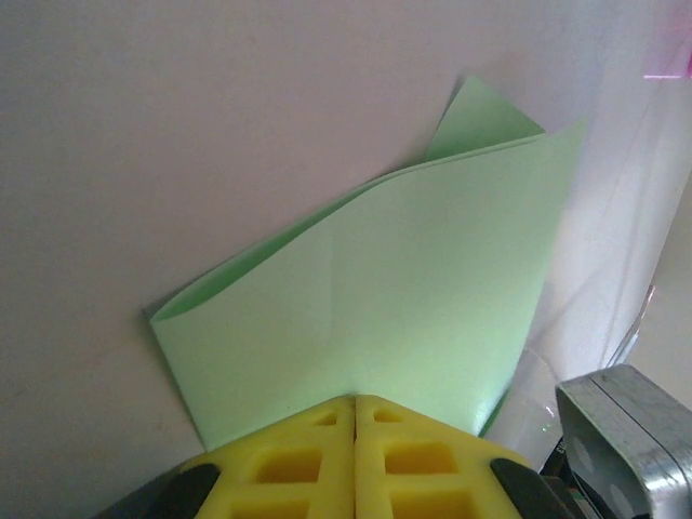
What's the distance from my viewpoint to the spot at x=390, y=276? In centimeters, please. 8.8 cm.
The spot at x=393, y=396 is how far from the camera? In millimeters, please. 106 mm.
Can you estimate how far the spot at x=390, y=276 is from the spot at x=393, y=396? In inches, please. 1.4 in.
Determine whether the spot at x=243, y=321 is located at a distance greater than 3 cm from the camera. Yep.
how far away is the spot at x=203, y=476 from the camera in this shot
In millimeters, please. 60 mm.
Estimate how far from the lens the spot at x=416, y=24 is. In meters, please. 0.071 m.
